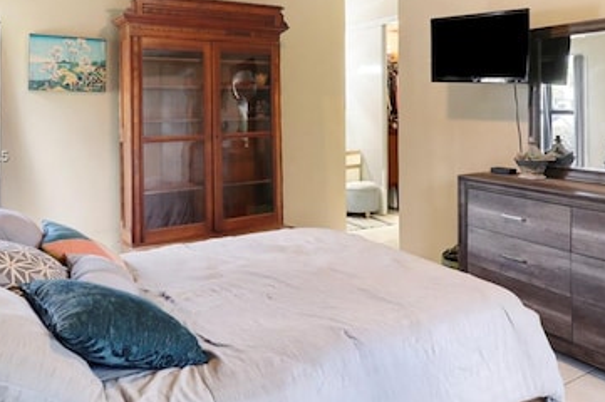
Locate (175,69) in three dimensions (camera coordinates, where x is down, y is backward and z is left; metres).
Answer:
(-0.94, -3.89, 0.90)

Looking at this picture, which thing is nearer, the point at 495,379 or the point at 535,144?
the point at 495,379

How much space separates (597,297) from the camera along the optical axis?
2656 millimetres

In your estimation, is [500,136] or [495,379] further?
[500,136]

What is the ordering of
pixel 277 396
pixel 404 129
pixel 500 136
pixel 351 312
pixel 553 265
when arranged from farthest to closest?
pixel 404 129, pixel 500 136, pixel 553 265, pixel 351 312, pixel 277 396

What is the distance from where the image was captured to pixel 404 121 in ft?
14.2

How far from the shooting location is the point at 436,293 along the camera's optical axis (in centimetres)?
205

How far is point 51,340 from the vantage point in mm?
1476

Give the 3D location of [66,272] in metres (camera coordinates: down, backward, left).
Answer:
(0.25, -2.09, 0.86)

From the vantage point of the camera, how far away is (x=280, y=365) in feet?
5.21

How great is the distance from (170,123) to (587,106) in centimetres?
272

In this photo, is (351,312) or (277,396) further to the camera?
(351,312)

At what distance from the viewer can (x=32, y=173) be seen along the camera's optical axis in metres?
3.79

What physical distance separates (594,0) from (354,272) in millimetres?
2151

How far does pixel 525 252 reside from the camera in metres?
2.99

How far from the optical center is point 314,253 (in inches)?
105

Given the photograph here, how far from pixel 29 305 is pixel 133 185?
7.22 ft

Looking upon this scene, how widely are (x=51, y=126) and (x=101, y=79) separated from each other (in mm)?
462

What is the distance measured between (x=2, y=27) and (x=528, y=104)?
3.39 meters

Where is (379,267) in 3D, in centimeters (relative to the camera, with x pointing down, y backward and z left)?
(28, -241, -34)

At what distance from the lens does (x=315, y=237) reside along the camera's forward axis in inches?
116

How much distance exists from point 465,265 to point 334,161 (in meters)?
1.91

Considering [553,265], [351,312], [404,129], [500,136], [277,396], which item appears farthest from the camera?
[404,129]
